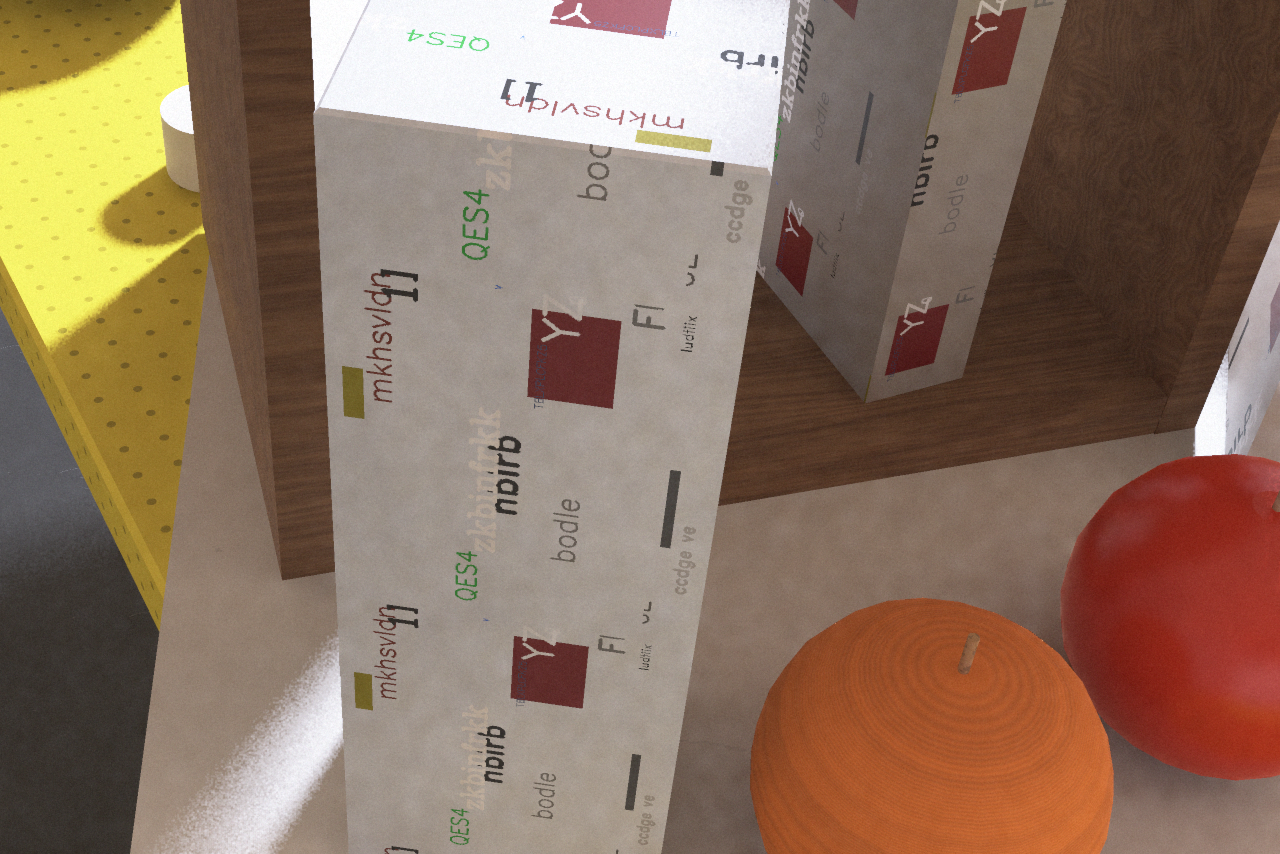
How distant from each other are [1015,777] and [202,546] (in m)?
0.23

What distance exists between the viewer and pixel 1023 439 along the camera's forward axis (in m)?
0.51

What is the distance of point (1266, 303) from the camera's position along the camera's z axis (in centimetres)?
52.0

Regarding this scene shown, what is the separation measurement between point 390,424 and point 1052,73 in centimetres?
32.8

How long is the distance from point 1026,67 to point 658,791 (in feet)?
0.69

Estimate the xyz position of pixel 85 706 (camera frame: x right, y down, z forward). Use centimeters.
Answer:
(-38.9, 19.6, 121.3)

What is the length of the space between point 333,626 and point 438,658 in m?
0.11

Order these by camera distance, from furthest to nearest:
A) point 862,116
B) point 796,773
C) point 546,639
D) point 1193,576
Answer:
point 862,116 → point 1193,576 → point 796,773 → point 546,639

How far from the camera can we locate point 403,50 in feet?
0.91

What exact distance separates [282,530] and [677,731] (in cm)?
14.1

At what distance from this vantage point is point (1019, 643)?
1.206ft

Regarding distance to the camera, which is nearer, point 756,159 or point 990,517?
point 756,159

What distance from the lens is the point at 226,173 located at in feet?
1.43

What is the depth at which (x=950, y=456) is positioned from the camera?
50.7cm

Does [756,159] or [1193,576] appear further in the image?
[1193,576]

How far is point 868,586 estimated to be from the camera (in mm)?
472

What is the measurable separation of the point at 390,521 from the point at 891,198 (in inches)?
7.96

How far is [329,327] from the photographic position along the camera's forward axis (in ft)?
0.95

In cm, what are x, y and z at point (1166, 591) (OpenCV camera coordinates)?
(12.0, 3.8, 39.5)

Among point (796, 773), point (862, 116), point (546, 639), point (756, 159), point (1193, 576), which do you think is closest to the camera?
point (756, 159)

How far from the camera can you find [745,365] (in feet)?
1.69

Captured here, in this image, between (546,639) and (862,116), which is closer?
(546,639)

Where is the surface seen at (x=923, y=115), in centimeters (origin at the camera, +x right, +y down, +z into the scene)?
(7.3, -8.0, 44.3)
